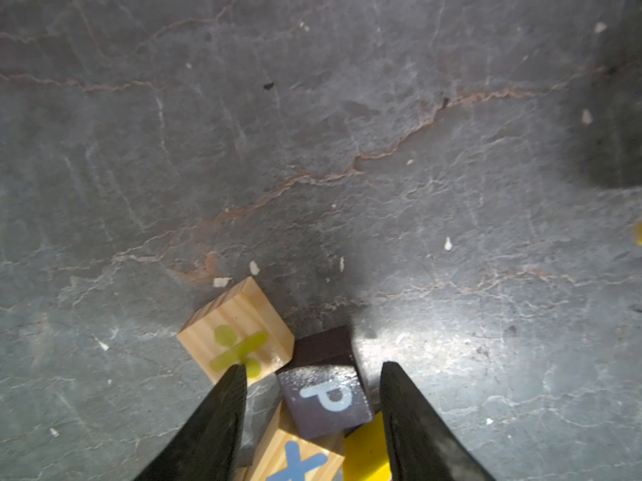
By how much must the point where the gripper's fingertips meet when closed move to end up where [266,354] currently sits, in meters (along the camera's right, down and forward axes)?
(-0.017, -0.010, -0.002)

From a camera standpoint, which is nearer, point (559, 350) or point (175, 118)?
point (175, 118)

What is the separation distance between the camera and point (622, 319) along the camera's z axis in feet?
0.355

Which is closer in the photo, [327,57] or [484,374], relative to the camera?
[327,57]

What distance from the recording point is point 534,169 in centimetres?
9.3

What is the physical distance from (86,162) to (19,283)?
0.057 m

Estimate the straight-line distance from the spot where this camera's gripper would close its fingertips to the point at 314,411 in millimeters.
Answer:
12

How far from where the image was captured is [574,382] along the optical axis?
4.56 inches

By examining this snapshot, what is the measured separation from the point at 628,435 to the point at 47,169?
0.253 meters

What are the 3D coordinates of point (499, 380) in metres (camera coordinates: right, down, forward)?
(0.073, 0.054, 0.115)

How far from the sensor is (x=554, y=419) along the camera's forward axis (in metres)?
0.121

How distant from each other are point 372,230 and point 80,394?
0.142m

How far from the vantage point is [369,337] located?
11.0cm

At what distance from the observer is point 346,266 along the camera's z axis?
10.2 centimetres

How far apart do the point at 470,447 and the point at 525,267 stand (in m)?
0.081

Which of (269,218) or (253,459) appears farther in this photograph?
(253,459)

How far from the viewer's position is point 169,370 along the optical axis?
0.376 ft

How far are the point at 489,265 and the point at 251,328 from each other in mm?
88

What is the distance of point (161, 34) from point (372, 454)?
0.157 m

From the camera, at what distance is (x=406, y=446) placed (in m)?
0.071

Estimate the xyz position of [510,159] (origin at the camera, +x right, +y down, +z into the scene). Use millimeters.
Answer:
(64, -26, 92)

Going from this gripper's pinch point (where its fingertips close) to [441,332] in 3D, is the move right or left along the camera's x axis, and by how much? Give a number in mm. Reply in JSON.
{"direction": "right", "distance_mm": 50}

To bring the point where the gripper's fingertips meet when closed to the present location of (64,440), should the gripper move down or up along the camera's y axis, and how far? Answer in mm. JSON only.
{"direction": "down", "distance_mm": 40}

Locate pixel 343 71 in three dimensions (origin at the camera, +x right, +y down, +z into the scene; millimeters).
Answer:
(7, -51, 85)

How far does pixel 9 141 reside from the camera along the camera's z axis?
0.090 m
